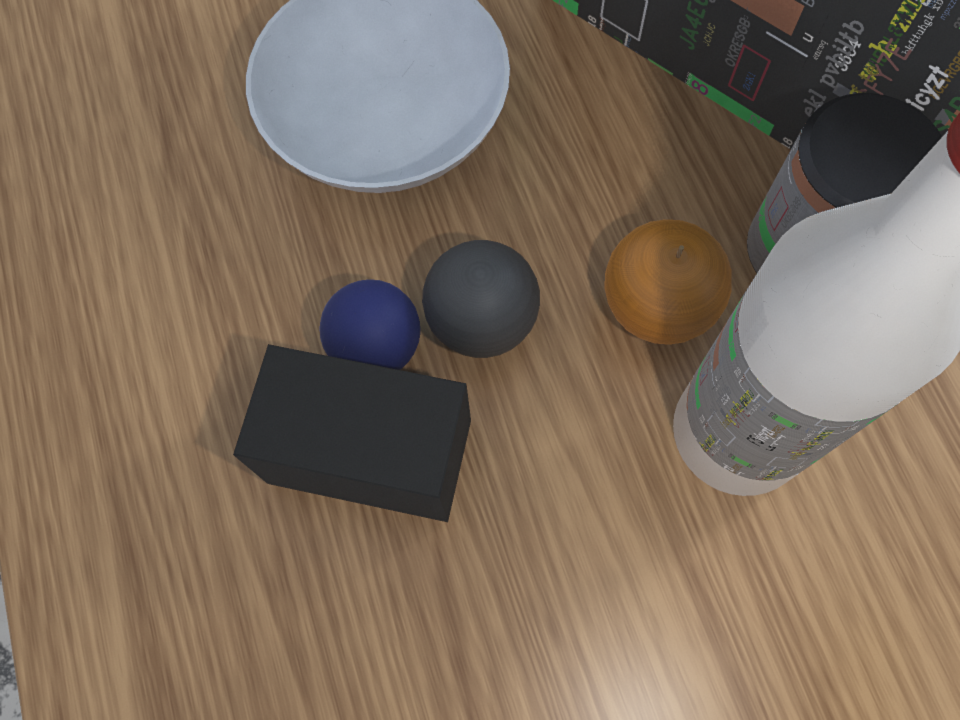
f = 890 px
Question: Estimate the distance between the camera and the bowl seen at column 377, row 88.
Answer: 23.1 inches.

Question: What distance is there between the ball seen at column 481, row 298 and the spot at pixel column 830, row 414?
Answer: 7.5 inches.

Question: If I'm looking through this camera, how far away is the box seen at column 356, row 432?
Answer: 17.3 inches.

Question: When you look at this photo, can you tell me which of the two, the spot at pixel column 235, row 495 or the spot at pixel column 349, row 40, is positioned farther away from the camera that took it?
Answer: The spot at pixel column 349, row 40.

